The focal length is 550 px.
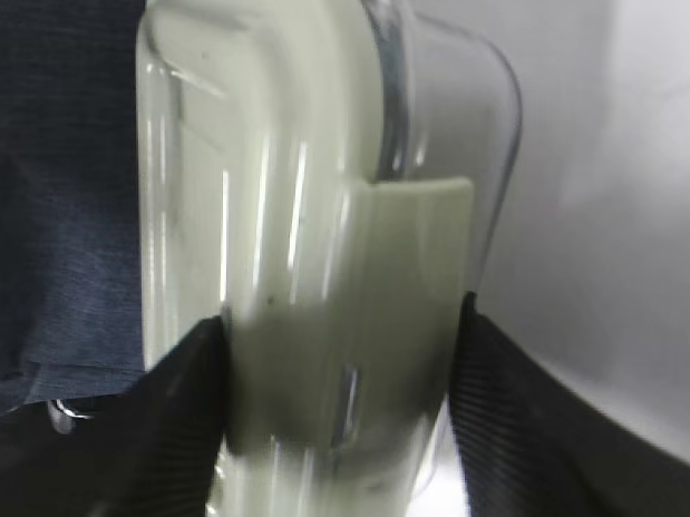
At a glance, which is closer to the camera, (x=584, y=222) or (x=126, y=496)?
(x=126, y=496)

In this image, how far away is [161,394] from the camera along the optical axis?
8.5 centimetres

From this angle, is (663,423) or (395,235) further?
(663,423)

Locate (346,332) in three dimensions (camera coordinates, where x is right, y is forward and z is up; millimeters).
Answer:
(0, 87, -12)

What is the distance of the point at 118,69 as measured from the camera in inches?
6.45

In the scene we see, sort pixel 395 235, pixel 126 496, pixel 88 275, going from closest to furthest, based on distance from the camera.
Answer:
pixel 126 496, pixel 395 235, pixel 88 275

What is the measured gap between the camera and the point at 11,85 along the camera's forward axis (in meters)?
0.15

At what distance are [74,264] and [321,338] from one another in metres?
0.13

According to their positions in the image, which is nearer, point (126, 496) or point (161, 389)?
point (126, 496)

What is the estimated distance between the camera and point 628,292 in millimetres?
105

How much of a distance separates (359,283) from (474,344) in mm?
31

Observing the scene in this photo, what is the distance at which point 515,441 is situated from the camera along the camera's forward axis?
0.08 metres

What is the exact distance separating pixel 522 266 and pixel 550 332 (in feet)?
0.05

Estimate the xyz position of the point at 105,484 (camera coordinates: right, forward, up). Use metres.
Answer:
(-0.027, 0.064, -0.026)

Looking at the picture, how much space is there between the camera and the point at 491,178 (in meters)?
0.12

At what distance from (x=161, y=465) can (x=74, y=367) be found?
0.18 metres

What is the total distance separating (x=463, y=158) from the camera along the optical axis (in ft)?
0.40

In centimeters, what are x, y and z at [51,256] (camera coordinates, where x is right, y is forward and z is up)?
(-9.7, 18.2, 0.1)

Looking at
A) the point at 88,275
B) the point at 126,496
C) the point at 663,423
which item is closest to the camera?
the point at 126,496

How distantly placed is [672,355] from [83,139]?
16.1 cm

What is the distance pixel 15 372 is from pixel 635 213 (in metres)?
0.23

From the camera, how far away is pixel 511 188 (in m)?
0.12

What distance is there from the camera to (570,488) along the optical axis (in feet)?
0.21
